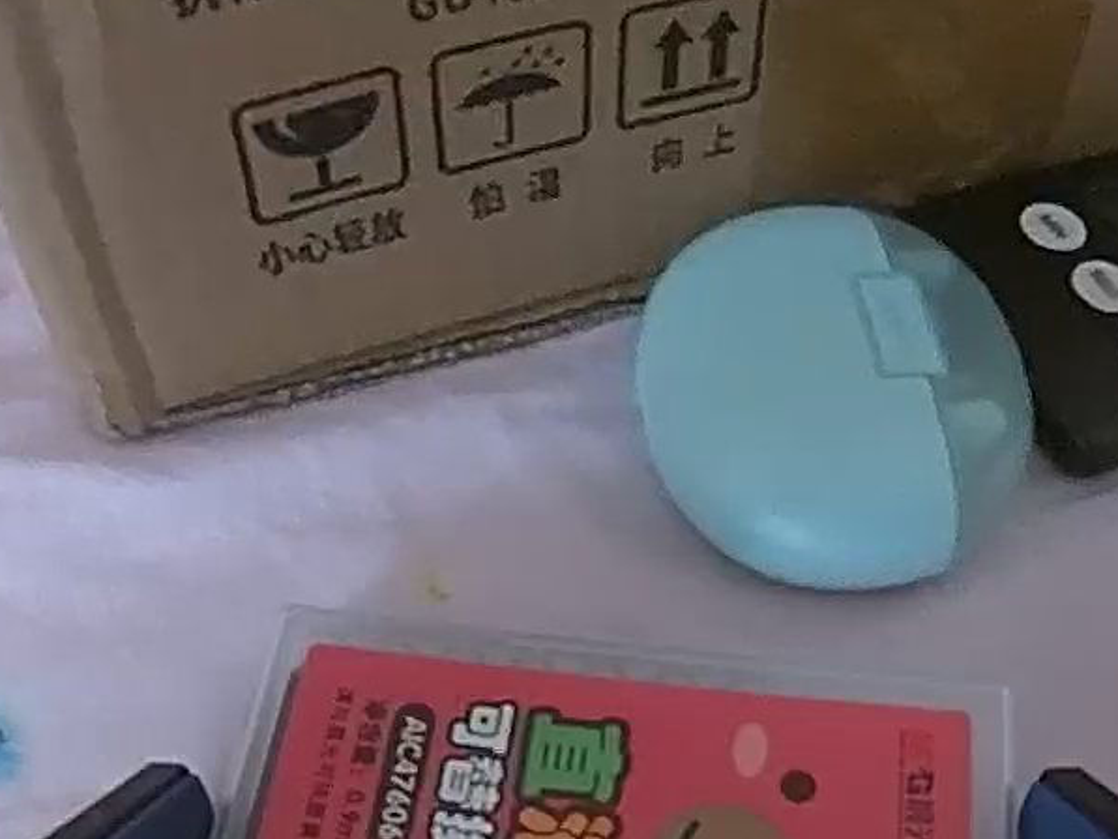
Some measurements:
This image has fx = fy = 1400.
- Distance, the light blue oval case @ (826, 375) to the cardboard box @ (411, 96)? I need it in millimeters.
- 60 mm
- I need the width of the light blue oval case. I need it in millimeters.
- 51 mm
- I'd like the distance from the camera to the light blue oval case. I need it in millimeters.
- 170 mm
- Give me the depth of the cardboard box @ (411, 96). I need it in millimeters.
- 158 mm
